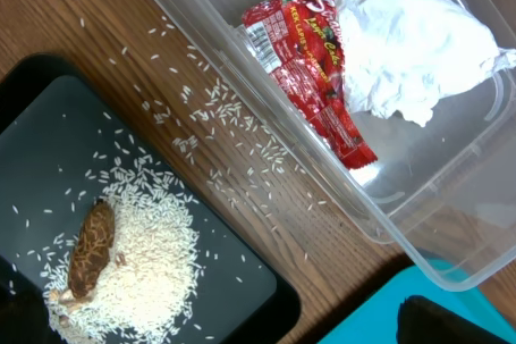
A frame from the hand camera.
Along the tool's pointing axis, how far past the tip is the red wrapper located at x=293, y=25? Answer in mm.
I'd say 195 millimetres.

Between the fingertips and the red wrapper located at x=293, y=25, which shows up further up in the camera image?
The red wrapper located at x=293, y=25 is further up in the camera image.

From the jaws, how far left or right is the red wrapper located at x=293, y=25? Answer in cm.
Close to 4.5 centimetres right.

